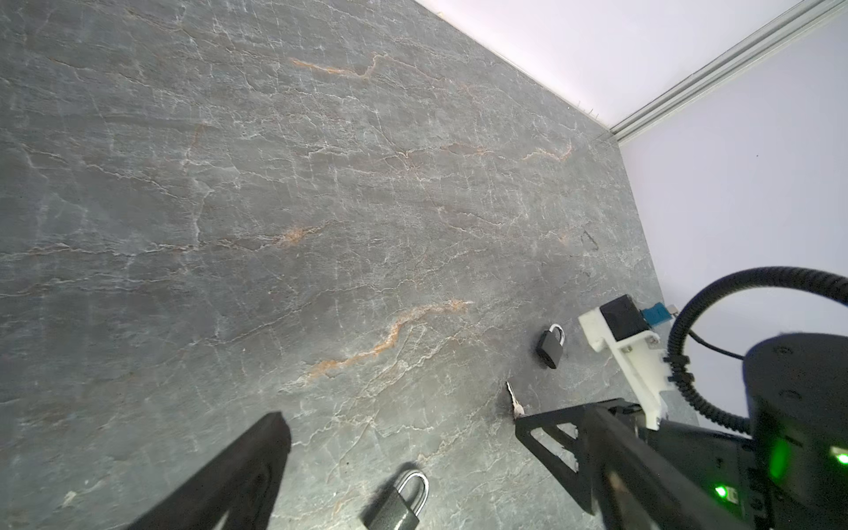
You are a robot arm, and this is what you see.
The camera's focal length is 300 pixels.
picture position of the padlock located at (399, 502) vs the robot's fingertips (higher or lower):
lower
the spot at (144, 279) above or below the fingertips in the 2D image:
above
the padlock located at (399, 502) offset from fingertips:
left 2.1 cm, down 15.6 cm, forward 5.9 cm
